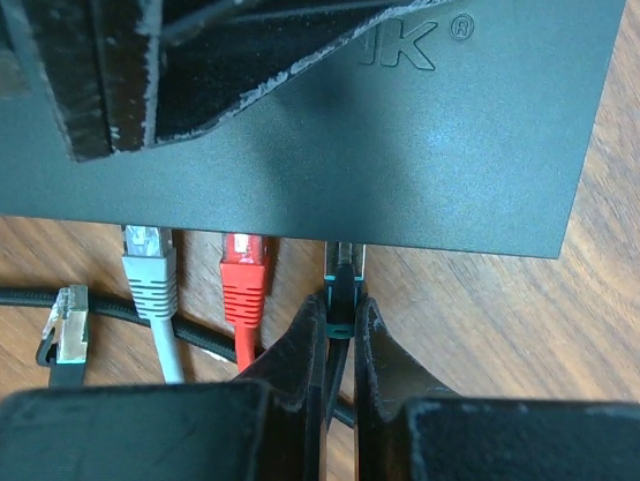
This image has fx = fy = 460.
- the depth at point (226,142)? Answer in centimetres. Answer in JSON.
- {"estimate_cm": 11}
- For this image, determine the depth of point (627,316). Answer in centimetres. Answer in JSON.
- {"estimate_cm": 15}
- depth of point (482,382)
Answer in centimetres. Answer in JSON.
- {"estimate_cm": 16}
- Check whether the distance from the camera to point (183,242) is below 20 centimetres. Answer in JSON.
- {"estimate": true}
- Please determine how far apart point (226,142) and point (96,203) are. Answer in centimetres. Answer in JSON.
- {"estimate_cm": 4}
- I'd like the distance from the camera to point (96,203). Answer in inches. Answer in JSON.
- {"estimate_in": 5}
